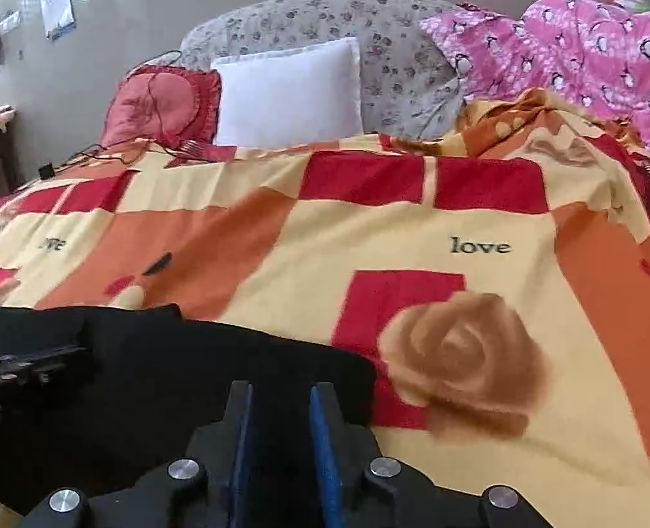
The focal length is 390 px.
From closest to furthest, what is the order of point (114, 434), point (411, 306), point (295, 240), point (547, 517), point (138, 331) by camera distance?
1. point (547, 517)
2. point (114, 434)
3. point (138, 331)
4. point (411, 306)
5. point (295, 240)

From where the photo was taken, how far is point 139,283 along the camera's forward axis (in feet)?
0.95

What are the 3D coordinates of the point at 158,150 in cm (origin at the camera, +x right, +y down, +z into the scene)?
(-39.9, -28.4, 87.6)

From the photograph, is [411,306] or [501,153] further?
[501,153]

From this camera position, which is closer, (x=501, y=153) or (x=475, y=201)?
(x=475, y=201)

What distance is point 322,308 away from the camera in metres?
0.27

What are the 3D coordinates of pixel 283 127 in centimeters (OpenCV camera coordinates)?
(-8.9, -31.6, 86.8)

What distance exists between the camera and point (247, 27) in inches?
38.35

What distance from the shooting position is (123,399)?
0.541 feet

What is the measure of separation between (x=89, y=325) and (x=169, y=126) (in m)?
0.84

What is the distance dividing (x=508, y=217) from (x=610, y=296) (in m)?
0.13

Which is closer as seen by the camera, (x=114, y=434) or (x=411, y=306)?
(x=114, y=434)

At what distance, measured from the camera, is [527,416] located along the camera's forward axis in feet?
0.55

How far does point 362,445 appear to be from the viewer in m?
0.09

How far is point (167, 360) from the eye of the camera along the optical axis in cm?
18.4

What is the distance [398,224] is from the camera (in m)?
0.35

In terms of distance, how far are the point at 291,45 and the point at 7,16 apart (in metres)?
1.57

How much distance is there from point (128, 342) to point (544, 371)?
0.780 feet

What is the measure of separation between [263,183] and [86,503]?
360 mm

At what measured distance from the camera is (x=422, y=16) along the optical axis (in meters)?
0.90

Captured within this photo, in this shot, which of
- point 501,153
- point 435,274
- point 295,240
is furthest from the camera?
point 501,153

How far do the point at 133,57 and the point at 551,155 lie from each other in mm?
1497

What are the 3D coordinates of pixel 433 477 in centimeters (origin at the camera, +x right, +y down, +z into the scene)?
(5.0, 9.1, 15.0)
